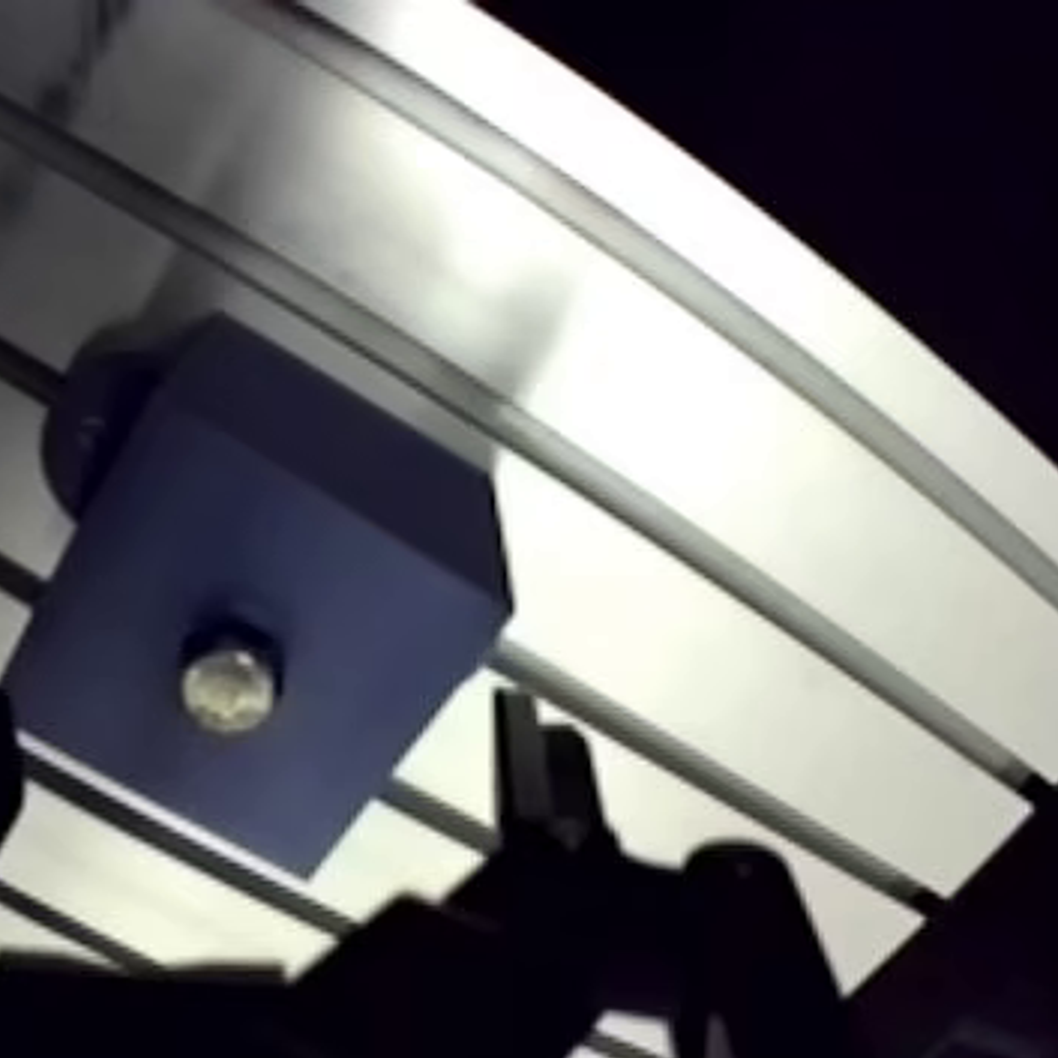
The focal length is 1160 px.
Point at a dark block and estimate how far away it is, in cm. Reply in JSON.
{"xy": [286, 517], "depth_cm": 19.6}
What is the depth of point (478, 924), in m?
0.103
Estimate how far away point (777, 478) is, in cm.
26.8
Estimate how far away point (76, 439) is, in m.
0.247
